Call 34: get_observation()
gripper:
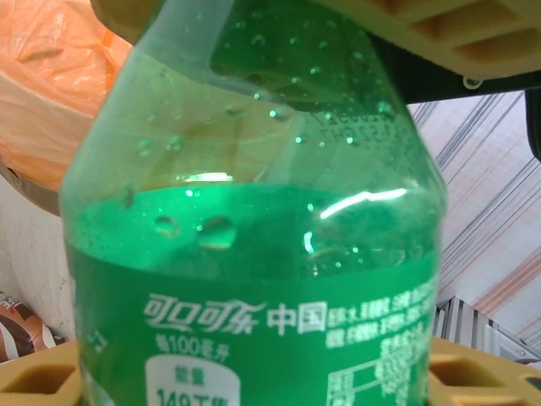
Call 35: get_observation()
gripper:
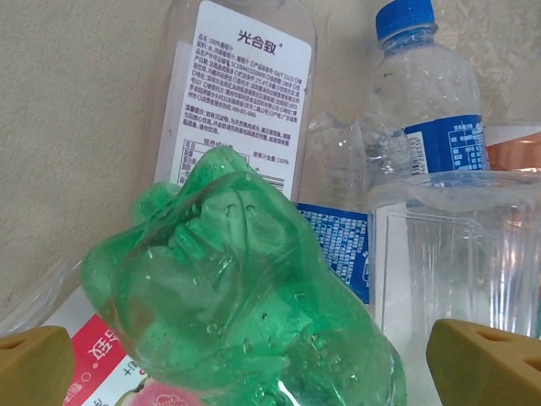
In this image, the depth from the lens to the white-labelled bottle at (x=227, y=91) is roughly 14.1 cm.
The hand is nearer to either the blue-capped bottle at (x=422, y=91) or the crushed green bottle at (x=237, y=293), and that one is the crushed green bottle.
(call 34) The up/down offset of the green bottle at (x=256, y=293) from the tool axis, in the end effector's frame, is 4.3 cm up.
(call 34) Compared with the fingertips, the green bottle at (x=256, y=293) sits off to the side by 0.1 cm to the right.
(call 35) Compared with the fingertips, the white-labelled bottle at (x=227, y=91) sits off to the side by 0.7 cm to the left.
